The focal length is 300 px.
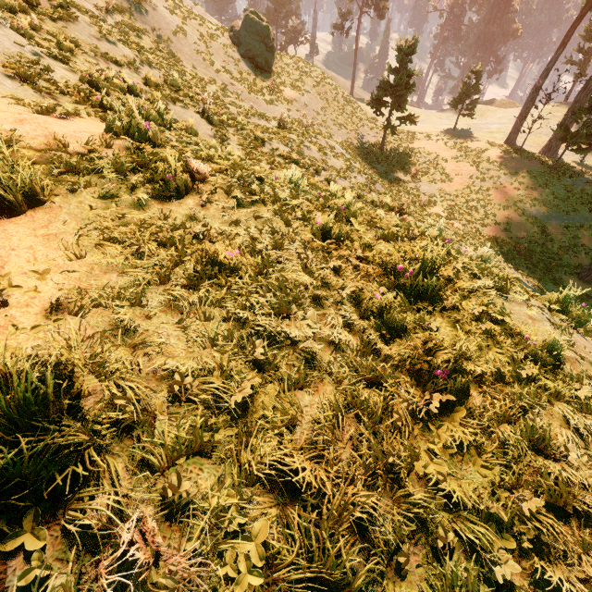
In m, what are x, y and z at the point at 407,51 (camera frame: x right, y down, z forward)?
(9.03, -19.82, 23.98)

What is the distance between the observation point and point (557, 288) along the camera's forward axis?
17.7 metres

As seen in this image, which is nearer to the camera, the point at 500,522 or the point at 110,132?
the point at 500,522

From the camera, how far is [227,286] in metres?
2.27

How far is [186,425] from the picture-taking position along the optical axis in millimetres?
1522

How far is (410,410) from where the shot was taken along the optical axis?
6.65 ft

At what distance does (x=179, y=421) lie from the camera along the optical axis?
4.74ft

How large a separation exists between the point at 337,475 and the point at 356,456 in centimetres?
14

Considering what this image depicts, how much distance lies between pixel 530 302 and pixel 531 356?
49.4 inches

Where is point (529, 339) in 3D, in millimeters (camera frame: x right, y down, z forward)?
(2259, 425, 2863)

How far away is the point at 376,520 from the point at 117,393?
149 centimetres

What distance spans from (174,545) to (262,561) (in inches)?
14.5

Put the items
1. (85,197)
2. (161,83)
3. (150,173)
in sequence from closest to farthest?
(85,197) → (150,173) → (161,83)

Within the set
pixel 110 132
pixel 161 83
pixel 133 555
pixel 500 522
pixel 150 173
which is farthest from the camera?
pixel 161 83

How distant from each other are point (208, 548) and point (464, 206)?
2791cm

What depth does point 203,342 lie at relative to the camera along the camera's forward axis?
1927 millimetres

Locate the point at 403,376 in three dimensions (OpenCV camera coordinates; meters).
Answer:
(0.79, 0.60, 2.18)

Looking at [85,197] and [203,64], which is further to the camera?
[203,64]

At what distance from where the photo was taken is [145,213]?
112 inches

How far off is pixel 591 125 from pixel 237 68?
27670 millimetres

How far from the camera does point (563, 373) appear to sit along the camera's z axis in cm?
270

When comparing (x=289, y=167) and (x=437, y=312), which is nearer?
(x=437, y=312)

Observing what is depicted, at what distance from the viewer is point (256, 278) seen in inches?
96.2
